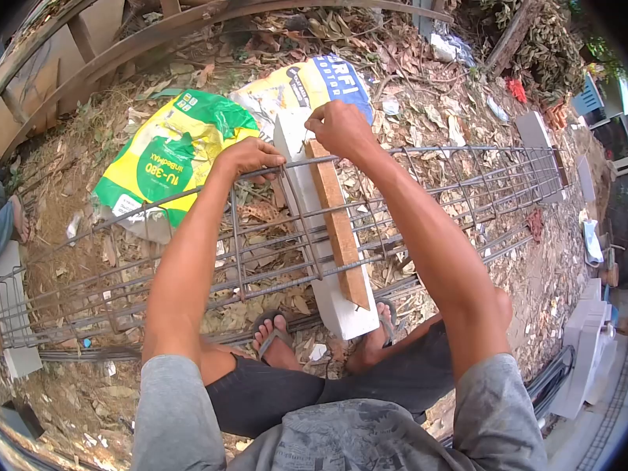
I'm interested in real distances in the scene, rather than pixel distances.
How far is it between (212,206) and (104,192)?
50.7cm

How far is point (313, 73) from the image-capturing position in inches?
27.40

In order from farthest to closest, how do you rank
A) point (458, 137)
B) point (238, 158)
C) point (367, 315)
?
point (458, 137)
point (367, 315)
point (238, 158)

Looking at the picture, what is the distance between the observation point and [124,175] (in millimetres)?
551

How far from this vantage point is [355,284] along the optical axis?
46.5 centimetres

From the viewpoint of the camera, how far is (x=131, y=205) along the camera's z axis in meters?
0.54

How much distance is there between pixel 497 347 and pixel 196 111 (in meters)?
0.89

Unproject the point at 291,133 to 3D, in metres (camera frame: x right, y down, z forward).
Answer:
(-0.053, -0.253, 0.559)

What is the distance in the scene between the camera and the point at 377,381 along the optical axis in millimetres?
441

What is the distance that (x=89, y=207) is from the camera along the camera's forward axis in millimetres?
538

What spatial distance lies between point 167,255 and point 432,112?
105.5 centimetres

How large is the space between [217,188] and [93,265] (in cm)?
62.9

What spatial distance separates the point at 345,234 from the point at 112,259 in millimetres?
711

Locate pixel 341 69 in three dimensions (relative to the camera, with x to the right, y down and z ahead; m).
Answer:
(0.107, -0.605, 0.719)

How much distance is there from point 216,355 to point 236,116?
63.9cm

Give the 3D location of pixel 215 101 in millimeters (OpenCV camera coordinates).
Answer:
(-300, -425, 623)

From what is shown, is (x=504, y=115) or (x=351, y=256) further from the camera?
(x=504, y=115)

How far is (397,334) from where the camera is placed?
2.383 feet

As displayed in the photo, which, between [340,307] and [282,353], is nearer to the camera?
[340,307]

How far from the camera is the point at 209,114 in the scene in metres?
0.61

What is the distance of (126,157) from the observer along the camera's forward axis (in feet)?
1.79

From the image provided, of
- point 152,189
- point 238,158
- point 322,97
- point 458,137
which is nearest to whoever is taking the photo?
point 238,158

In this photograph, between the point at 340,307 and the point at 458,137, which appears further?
the point at 458,137
